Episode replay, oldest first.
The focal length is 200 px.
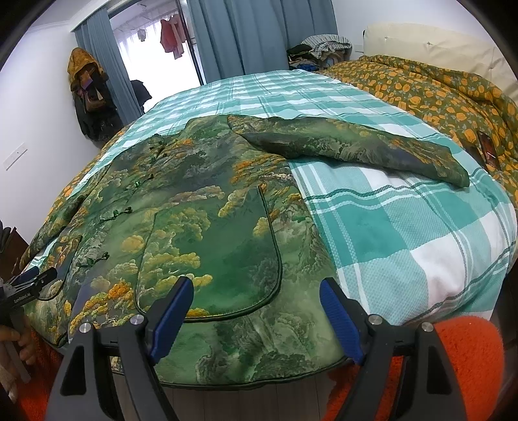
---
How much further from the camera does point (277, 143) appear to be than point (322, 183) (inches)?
1.9 inches, approximately.
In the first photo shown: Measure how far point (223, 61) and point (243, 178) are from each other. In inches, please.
It comes to 93.8 inches.
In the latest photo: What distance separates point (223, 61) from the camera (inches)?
About 68.1 inches.
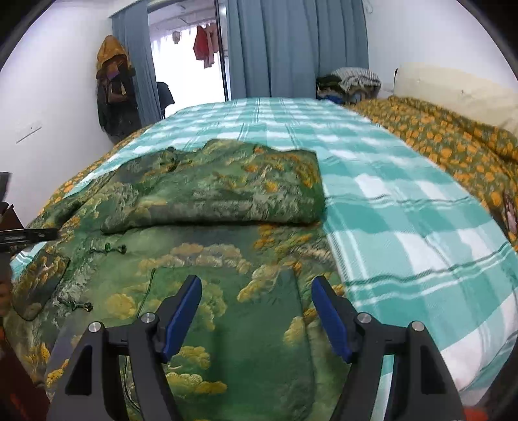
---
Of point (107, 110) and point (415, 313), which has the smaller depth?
Going with point (415, 313).
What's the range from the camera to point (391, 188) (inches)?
About 13.4 inches from the camera.
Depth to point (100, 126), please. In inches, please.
The camera is 65.5 inches from point (100, 126).
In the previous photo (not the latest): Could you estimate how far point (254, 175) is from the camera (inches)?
10.2 inches.
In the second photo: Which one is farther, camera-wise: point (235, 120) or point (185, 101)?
It's point (185, 101).
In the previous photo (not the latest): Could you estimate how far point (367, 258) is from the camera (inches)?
Approximately 6.9 inches.
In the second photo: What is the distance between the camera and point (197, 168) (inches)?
Depth: 13.7 inches.
